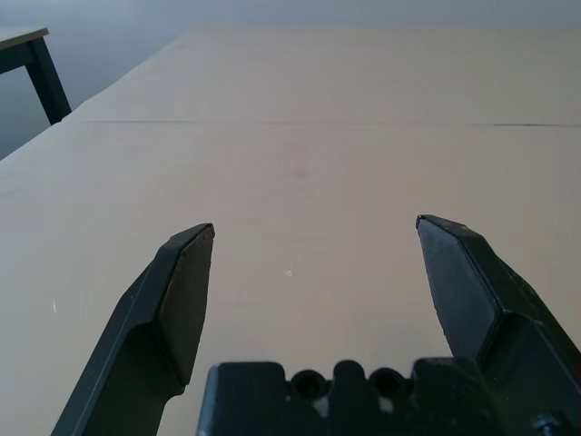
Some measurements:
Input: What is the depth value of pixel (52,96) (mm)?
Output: 980 mm
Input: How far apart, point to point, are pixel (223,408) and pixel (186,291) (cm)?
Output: 4 cm
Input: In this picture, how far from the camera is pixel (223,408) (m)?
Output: 0.06 m
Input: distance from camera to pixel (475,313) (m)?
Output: 0.09 m
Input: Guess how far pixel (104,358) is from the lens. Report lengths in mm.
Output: 70 mm
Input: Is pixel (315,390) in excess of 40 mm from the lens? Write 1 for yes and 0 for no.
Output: 1
